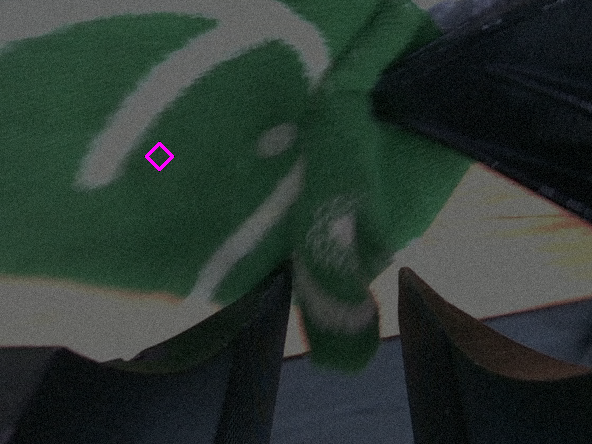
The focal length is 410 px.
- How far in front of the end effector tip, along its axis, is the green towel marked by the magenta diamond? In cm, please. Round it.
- Estimated 1cm.
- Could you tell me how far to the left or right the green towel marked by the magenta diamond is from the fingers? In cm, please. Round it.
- I'd say 5cm left.
